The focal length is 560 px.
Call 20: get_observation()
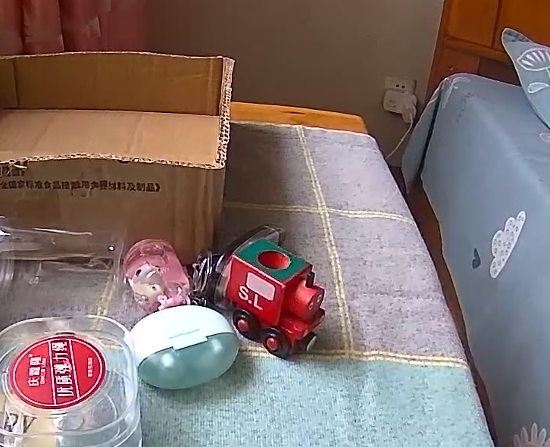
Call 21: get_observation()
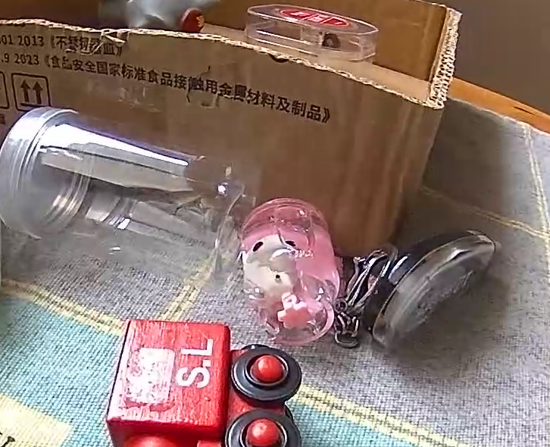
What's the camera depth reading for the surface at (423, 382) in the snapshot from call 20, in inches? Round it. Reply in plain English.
I'd estimate 12 inches.

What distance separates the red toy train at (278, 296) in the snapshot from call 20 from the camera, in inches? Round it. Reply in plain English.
Somewhere near 12 inches.

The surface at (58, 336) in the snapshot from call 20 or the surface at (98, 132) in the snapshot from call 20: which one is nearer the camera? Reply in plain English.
The surface at (58, 336) in the snapshot from call 20, by the look of it.

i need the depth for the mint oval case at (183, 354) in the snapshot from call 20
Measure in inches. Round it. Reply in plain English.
11 inches, roughly.

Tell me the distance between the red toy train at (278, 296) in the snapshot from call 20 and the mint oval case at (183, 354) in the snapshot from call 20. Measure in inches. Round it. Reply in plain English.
It's about 2 inches.

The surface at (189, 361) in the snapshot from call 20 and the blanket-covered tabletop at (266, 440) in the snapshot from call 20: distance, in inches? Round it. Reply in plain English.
My estimate is 2 inches.

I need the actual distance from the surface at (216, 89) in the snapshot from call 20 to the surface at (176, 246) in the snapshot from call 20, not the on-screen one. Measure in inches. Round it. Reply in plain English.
Approximately 10 inches.

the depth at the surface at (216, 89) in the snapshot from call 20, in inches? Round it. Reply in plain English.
The depth is 22 inches.

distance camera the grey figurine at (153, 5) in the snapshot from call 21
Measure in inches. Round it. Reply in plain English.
It's roughly 13 inches from the lens.

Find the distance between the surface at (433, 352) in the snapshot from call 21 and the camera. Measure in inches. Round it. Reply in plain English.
Its depth is about 8 inches.

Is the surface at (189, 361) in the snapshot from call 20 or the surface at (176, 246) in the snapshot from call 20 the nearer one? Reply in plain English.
It looks like the surface at (189, 361) in the snapshot from call 20 is nearer.

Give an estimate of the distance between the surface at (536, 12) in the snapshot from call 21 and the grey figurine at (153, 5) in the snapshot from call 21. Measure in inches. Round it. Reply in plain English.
Close to 45 inches.

